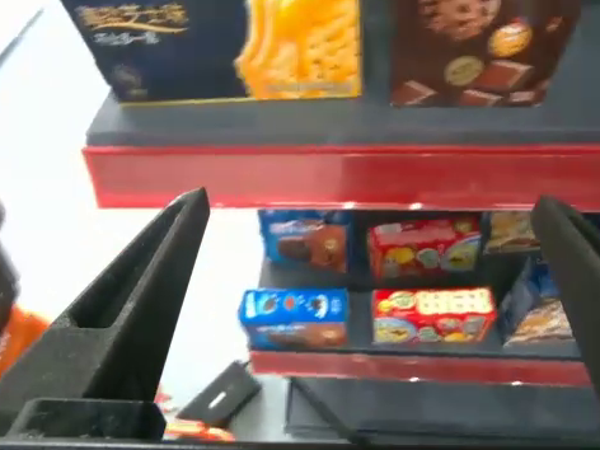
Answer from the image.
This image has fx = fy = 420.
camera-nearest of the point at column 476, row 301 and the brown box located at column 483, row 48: The brown box located at column 483, row 48
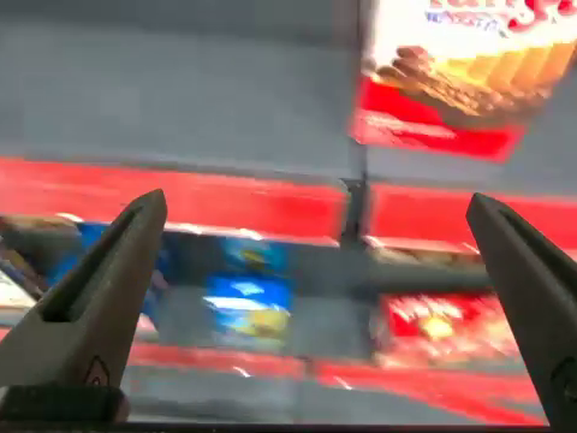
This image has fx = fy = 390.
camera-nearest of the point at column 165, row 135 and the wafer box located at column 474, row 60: The wafer box located at column 474, row 60
